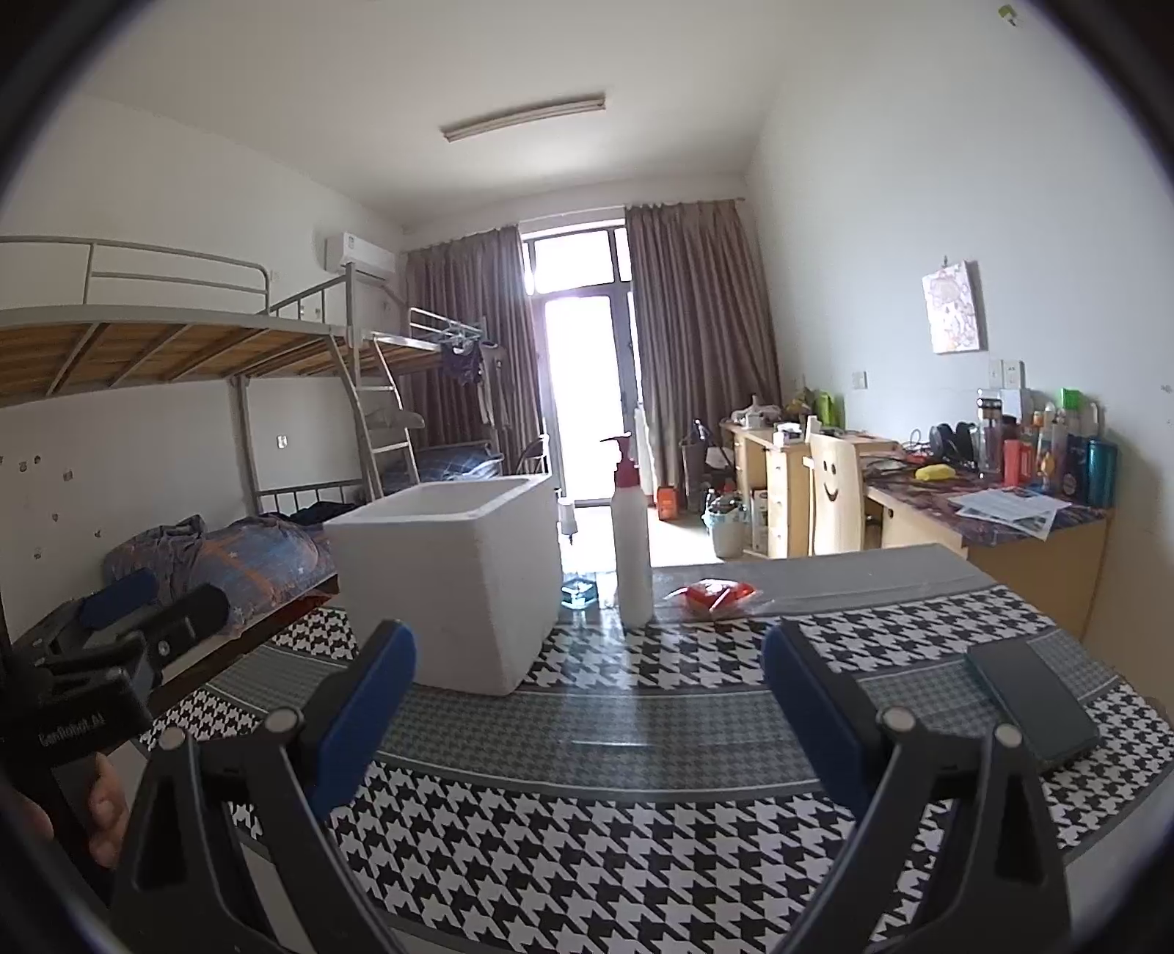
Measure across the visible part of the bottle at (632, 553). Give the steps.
Actual size ≈ 20.1 cm
Edge pixels: (623, 434), (638, 628)
Size in pixels = √((638 − 623)² + (628 − 434)²) = 195 px
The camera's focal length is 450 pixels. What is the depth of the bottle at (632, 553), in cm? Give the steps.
Distance from the camera = focal length × actual size ÷ size in pixels = 450 × 20.1 ÷ 195 = 46.4 cm
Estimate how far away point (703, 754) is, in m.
0.267
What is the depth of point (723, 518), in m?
2.593
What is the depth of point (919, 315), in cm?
129.2
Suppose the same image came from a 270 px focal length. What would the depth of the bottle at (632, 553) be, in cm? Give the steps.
Distance from the camera = focal length × actual size ÷ size in pixels = 270 × 20.1 ÷ 195 = 27.8 cm
